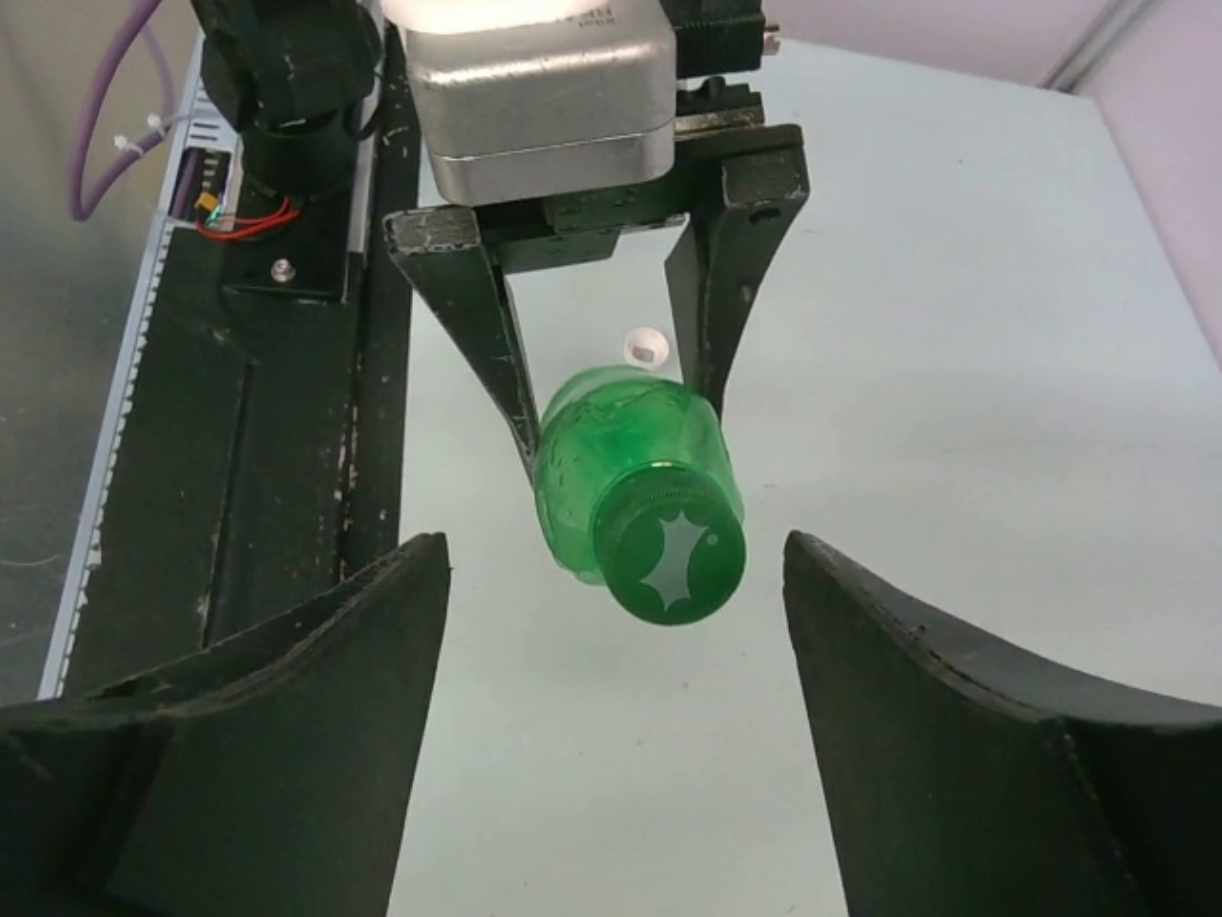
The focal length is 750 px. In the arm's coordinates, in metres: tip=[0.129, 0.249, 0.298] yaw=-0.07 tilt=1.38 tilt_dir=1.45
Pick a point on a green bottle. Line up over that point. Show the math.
Green bottle: pixel (638, 501)
Where the gripper would land: (612, 548)
Gap right in the picture ≈ 0.004 m
Gap up in the picture ≈ 0.009 m
Picture right, in the arm's axes = (cos(yaw), sin(yaw)) = (cos(-0.07), sin(-0.07)) = (0.998, -0.070)
Picture up, in the arm's axes = (-sin(yaw), cos(yaw)) = (0.070, 0.998)
Move = gap right · picture right + gap up · picture up = 0.004 · (0.998, -0.070) + 0.009 · (0.070, 0.998) = (0.005, 0.009) m
Goal = tip + move = (0.129, 0.249) + (0.005, 0.009) = (0.134, 0.258) m
Length of the move = √(0.005² + 0.009²) = 0.010 m
Lined up already (within 0.02 m)? 0.010 < 0.02, so yes
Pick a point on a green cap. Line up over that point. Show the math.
Green cap: pixel (669, 530)
Where the gripper would land: (612, 548)
Gap right in the picture ≈ 0.011 m
Gap up in the picture ≈ 0.004 m
Picture right, in the arm's axes = (cos(yaw), sin(yaw)) = (cos(-0.07), sin(-0.07)) = (0.998, -0.070)
Picture up, in the arm's axes = (-sin(yaw), cos(yaw)) = (0.070, 0.998)
Move = gap right · picture right + gap up · picture up = 0.011 · (0.998, -0.070) + 0.004 · (0.070, 0.998) = (0.011, 0.003) m
Goal = tip + move = (0.129, 0.249) + (0.011, 0.003) = (0.140, 0.252) m
Length of the move = √(0.011² + 0.003²) = 0.011 m
Lined up already (within 0.02 m)? 0.011 < 0.02, so yes
